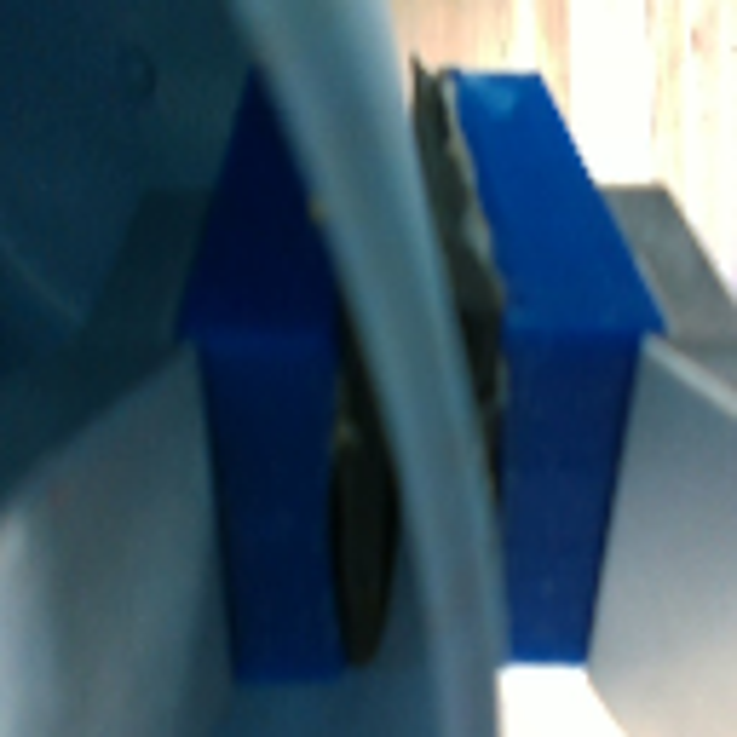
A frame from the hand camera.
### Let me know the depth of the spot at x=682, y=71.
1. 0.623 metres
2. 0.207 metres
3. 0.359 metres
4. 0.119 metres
1

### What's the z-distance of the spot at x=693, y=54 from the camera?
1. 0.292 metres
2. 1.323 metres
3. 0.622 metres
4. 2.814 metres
3

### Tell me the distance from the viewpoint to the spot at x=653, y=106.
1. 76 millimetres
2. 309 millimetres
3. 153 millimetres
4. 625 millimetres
4

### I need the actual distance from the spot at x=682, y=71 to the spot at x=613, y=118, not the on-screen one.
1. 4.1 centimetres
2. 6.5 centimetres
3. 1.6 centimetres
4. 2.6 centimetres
2

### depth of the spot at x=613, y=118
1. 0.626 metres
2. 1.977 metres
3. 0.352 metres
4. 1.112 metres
1

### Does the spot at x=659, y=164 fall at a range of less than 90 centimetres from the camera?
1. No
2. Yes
2

